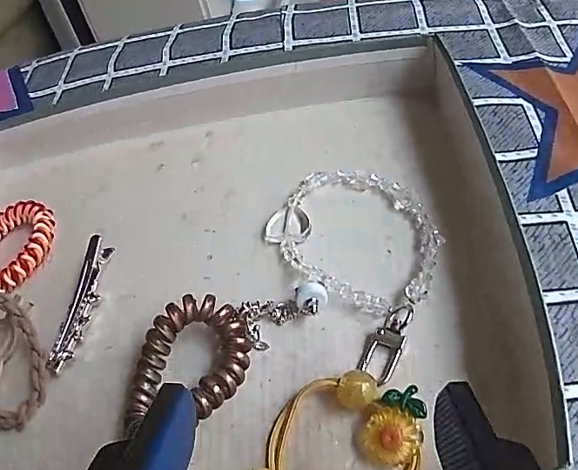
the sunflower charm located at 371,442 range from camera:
16.4 cm
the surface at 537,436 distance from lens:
14.2 cm
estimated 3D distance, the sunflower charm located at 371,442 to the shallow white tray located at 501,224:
8.9 cm
